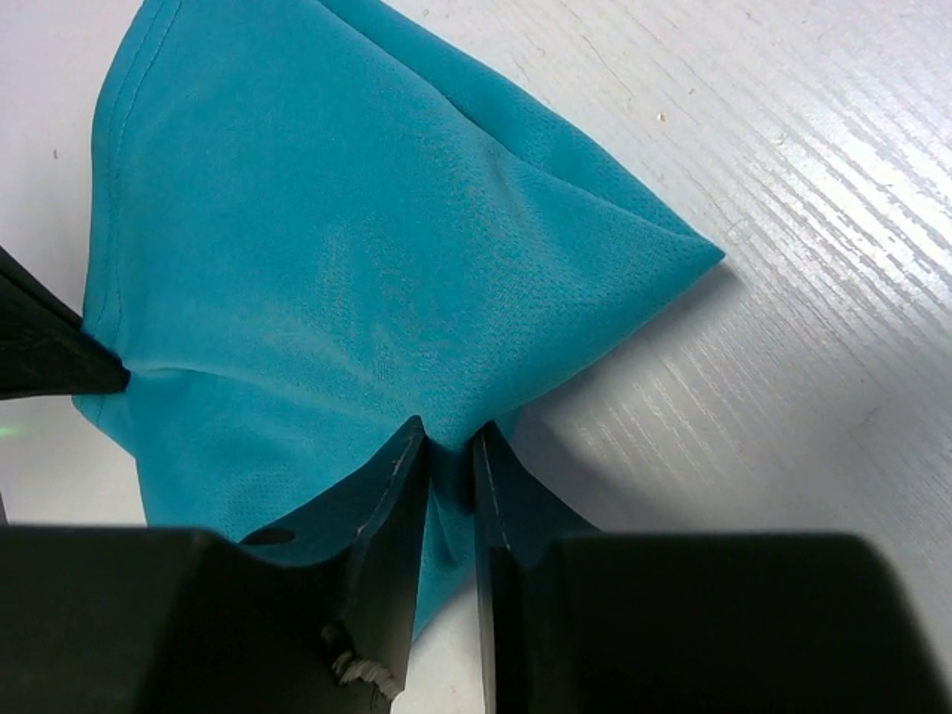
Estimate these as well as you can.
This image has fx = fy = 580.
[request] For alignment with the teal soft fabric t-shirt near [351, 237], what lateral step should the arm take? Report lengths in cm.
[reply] Left by 2.8 cm
